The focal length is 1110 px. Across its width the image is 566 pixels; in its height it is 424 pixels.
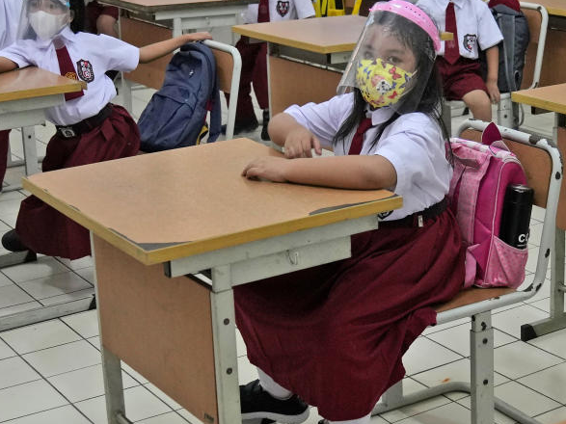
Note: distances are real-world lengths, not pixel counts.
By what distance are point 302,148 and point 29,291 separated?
1.80m

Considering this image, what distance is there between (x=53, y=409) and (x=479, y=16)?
2758 mm

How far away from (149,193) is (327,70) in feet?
7.81

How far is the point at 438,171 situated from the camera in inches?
102

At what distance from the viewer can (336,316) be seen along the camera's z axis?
250cm

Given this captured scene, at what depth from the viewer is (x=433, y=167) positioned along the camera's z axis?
101 inches

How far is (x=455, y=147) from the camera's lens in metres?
2.72

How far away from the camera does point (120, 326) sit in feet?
8.92

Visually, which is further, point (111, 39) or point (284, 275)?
point (111, 39)

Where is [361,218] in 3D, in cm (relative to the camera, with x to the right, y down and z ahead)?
(17, 1, 239)

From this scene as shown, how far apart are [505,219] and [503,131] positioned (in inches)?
9.3

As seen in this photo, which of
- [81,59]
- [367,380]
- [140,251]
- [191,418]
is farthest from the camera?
[81,59]

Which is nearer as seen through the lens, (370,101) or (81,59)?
(370,101)

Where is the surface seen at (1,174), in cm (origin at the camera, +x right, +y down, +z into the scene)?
(-118, -16, 470)

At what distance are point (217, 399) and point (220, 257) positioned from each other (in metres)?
0.33

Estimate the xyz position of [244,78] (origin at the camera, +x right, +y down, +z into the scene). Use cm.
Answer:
(-21, -74, 614)

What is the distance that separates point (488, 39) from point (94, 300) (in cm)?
217

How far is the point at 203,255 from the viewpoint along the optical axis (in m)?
2.20

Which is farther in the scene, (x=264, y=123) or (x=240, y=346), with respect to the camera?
(x=264, y=123)

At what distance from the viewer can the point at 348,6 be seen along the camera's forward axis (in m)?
6.41

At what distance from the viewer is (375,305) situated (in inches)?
99.3

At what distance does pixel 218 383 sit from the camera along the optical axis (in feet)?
7.62

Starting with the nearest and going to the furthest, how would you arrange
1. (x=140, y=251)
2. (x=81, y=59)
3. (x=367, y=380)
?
(x=140, y=251)
(x=367, y=380)
(x=81, y=59)
